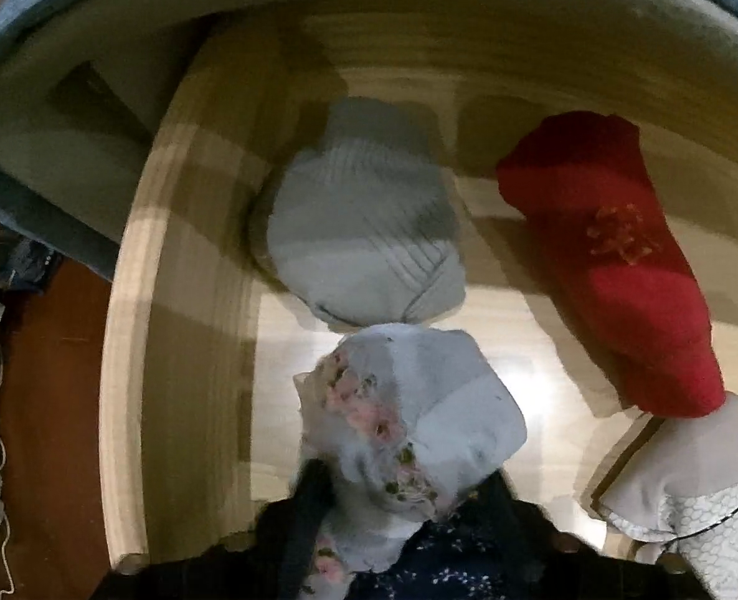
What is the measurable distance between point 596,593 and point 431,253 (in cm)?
9.8

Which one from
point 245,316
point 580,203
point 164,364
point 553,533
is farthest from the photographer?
point 245,316

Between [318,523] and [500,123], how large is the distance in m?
0.187

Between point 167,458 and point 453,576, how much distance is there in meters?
0.096

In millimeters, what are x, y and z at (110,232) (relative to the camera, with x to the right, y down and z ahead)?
(-93, -28, 115)

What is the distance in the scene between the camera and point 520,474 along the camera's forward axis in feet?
0.428

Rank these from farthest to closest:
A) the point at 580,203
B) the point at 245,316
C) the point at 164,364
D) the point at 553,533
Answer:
the point at 245,316
the point at 580,203
the point at 164,364
the point at 553,533

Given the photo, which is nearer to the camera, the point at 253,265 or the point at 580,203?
the point at 580,203

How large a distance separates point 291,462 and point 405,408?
67 mm

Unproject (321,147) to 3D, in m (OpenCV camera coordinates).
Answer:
(-0.018, -0.056, 0.130)

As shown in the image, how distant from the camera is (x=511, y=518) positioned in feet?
0.247

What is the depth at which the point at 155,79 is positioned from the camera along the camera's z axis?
3.93 inches

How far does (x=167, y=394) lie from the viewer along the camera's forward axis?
93 mm

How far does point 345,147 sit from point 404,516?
11.7 cm

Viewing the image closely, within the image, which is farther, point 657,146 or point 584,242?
point 657,146

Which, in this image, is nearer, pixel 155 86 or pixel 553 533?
pixel 553 533

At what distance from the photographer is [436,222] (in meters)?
0.117

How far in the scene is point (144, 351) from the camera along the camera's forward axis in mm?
84

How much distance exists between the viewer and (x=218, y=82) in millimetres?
105

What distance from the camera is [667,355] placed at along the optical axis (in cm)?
9.9

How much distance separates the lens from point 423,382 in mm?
99

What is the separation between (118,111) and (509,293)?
158mm

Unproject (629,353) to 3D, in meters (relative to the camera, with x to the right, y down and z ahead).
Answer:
(0.092, 0.016, 0.112)
